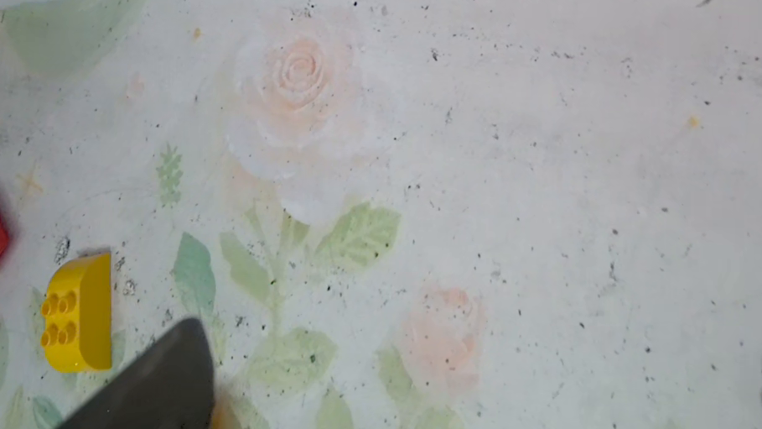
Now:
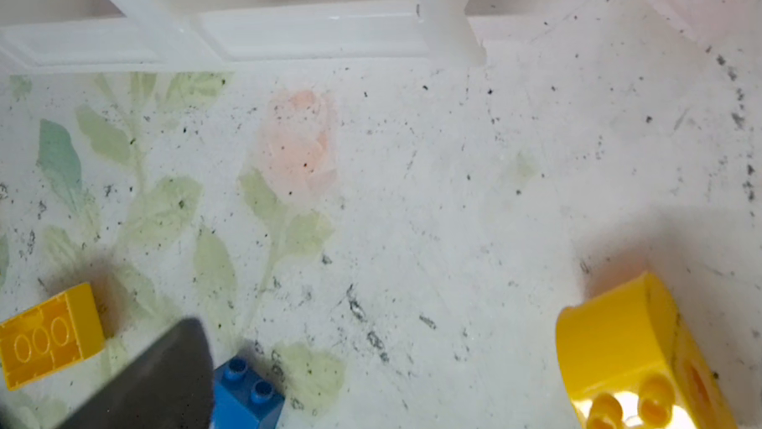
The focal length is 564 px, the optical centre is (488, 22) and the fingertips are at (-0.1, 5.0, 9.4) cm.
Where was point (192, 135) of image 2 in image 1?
[335, 295]
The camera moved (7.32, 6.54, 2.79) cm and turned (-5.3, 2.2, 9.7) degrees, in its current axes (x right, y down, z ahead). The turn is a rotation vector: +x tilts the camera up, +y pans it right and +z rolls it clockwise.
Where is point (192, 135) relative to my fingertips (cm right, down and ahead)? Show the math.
Match in image 1: (335, 295)
Lens distortion: small
Without the rotation = (335, 295) rotated by (5.3, -2.2, -9.7) degrees = (361, 258)
Disparity in x = 361 - 192 = 169 px
Pixels from centre = 361 - 488 = -127 px
Depth = (focal length * move right - pixels from centre * move ahead) / disparity = (564 * 7.32 - (-127) * 2.79) / 169 = (4128.48 - (-354.33)) / 169 = 4482.81 / 169 = 26.5 cm
Right of the camera: about -13.9 cm
Down from the camera: about 4.9 cm
From the fingertips = (right, down, depth) - fingertips = (-13.9, 4.9, 26.5) - (-0.1, 5.0, 9.4) = (-13.8, -0.1, 17.1) cm
Between the fingers? no
